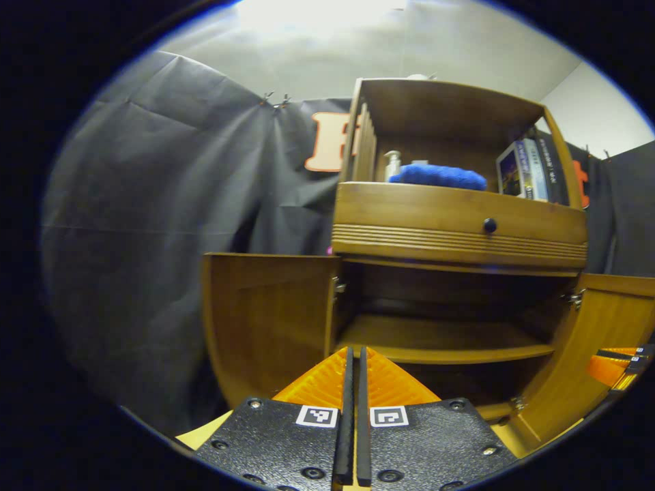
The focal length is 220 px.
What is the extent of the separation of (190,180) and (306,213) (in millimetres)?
416

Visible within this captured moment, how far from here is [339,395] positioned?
2.76 inches

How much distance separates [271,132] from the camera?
80.3 centimetres

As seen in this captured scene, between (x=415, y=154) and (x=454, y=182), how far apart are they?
426mm

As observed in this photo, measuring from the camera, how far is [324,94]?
32.38 inches

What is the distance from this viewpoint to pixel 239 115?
664 millimetres

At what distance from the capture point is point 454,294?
1.817ft

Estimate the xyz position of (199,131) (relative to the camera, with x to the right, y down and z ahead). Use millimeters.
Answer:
(-446, -423, 540)

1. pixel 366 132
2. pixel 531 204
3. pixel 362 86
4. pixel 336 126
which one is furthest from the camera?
pixel 336 126

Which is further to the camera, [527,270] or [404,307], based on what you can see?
[404,307]

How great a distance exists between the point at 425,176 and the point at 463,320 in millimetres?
479

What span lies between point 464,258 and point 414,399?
30.9cm

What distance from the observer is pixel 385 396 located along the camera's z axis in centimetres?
6.7

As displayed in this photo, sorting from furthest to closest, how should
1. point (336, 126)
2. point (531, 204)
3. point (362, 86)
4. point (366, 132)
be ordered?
point (336, 126) → point (366, 132) → point (362, 86) → point (531, 204)

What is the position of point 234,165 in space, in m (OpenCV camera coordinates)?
(-0.333, -0.310, 0.664)

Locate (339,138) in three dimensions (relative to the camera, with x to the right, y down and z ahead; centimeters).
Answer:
(3.2, -47.6, 76.5)

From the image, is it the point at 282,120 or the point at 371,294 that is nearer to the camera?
the point at 371,294

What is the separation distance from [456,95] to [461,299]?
2.259ft

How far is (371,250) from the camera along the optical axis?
1.170ft

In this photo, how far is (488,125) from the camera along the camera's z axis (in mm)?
456

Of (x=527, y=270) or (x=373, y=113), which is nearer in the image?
(x=527, y=270)

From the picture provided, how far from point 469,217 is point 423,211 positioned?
80 millimetres

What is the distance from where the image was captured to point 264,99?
76.2 cm
